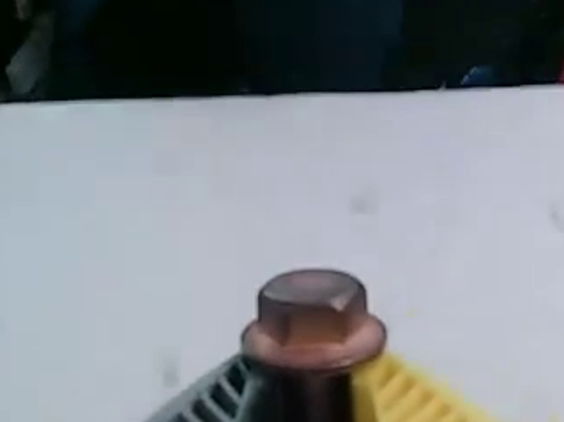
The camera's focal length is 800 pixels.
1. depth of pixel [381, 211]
around 40.9 centimeters
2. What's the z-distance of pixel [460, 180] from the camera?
around 42.1 centimeters
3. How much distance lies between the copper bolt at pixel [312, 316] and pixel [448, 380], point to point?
around 23.5 centimeters
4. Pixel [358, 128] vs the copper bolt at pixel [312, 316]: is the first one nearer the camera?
nope
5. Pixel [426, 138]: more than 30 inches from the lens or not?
nope
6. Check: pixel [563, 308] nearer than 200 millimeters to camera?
nope
